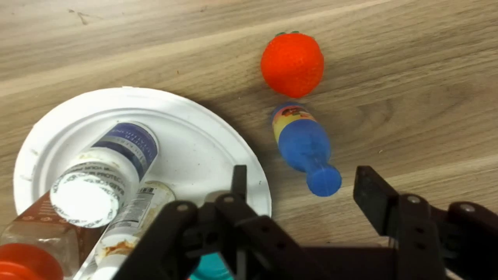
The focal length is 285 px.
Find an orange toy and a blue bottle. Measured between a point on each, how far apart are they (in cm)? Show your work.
Orange toy: pixel (292, 65), depth: about 18.7 cm
Blue bottle: pixel (306, 144), depth: about 16.8 cm
Gap in the image plane: about 5.2 cm
Depth gap = 18.7 - 16.8 = 1.9 cm
Total distance = sqrt(gap in the image plane^2 + depth gap^2) = sqrt(5.2^2 + 1.9^2) = 5.5 cm
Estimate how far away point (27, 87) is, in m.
0.226
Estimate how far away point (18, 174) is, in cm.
23.1
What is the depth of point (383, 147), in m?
0.259
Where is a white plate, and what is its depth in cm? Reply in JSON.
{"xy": [194, 140], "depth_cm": 24.4}
